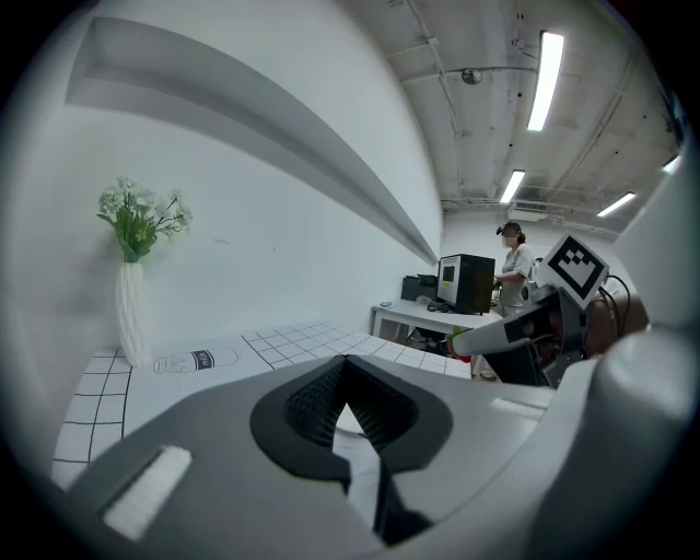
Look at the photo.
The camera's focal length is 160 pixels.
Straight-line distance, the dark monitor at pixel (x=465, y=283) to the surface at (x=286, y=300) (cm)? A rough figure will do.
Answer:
127 cm
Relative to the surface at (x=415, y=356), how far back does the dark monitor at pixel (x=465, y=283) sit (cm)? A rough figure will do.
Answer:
67 cm
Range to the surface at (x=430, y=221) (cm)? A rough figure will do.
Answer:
208 cm
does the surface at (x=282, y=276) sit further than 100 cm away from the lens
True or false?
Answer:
false
